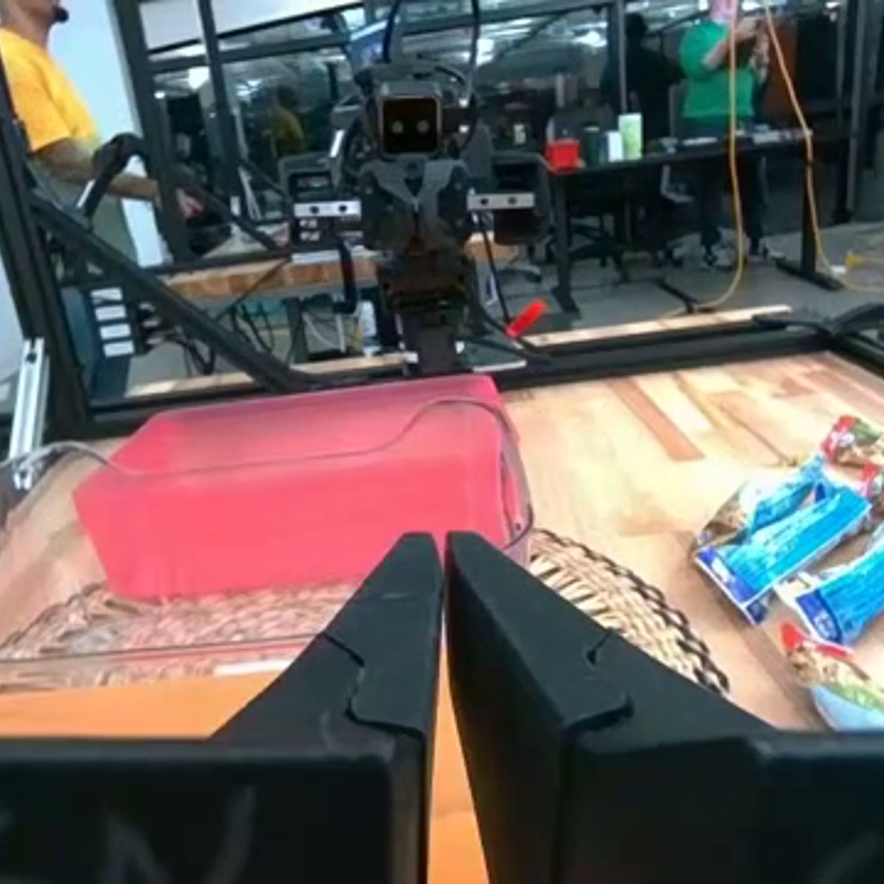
teleop check: sideways distance from claw to the pink bin at pixel (x=261, y=494) in mm?
=> Left by 73 millimetres
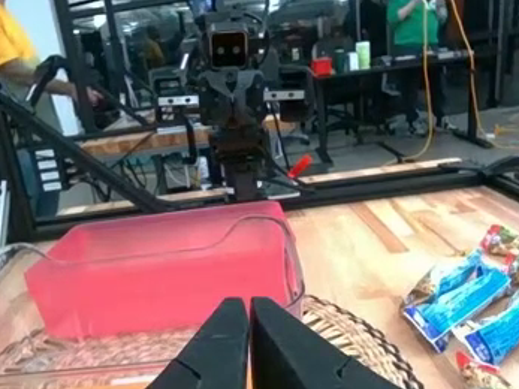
teleop check: sideways distance from claw to the pink bin at pixel (x=138, y=274) in mm?
=> Left by 73 millimetres
